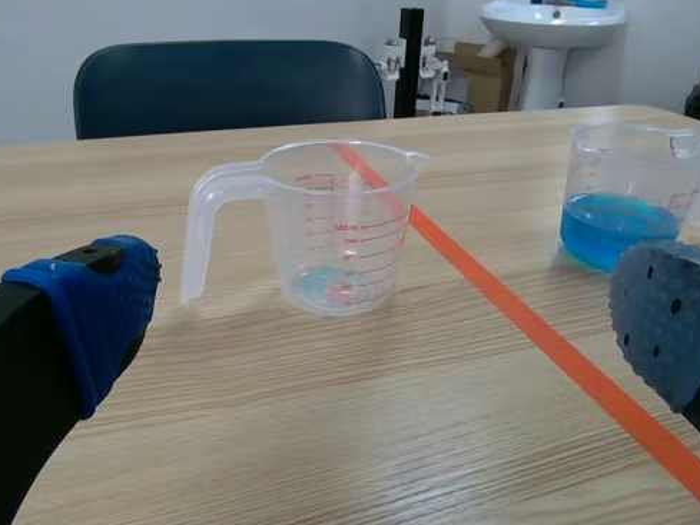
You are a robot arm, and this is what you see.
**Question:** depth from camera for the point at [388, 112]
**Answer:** about 2.25 m

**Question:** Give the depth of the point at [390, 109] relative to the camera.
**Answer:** about 2.25 m

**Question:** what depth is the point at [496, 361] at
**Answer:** about 0.31 m

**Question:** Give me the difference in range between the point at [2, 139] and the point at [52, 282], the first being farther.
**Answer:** about 1.82 m

